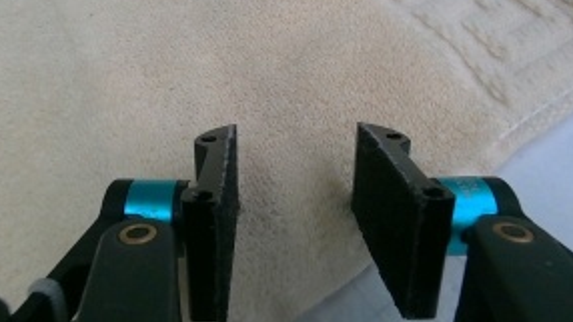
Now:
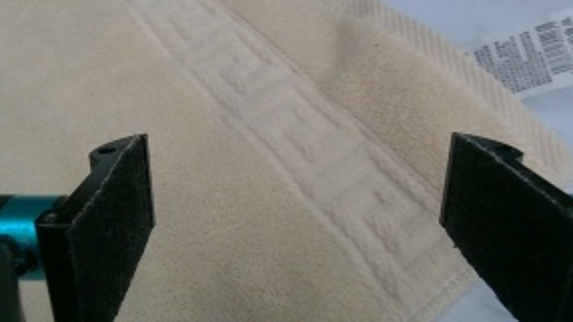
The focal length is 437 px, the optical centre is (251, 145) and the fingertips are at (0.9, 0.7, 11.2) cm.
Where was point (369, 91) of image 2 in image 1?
out of view
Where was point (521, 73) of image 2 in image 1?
out of view
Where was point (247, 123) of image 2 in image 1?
out of view
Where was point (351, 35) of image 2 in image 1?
out of view
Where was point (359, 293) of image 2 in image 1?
[458, 94]
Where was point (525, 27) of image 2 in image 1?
out of view
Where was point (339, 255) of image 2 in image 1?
[434, 56]
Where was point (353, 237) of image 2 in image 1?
[450, 39]
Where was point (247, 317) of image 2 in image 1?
[323, 108]
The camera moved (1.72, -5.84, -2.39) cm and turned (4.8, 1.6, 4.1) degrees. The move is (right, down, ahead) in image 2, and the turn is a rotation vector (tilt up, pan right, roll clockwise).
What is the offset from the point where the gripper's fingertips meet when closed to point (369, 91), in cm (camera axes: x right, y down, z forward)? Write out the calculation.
Same point in image 1: out of view, so can't triangulate
Depth by eye ~ 19.0 cm
Right of the camera = (x - centre x) * depth / focal length = (369 - 251) * 19.0 / 437 = 5.1 cm
Down from the camera = (y - centre y) * depth / focal length = (91 - 145) * 19.0 / 437 = -2.3 cm
Offset = (right, down, depth) - fingertips = (5.1, -2.3, 19.0) - (0.9, 0.7, 11.2) = (4.2, -3.0, 7.8) cm
Would closing now pinch that exact spot? no
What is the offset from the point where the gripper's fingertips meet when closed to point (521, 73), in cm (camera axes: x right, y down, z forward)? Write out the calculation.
Same point in image 1: out of view, so can't triangulate
Depth by eye ~ 18.2 cm
Right of the camera ~ 11.4 cm
Down from the camera ~ -3.1 cm
Offset = (right, down, depth) - fingertips = (11.4, -3.1, 18.2) - (0.9, 0.7, 11.2) = (10.5, -3.8, 7.0) cm
Would closing now pinch that exact spot? no
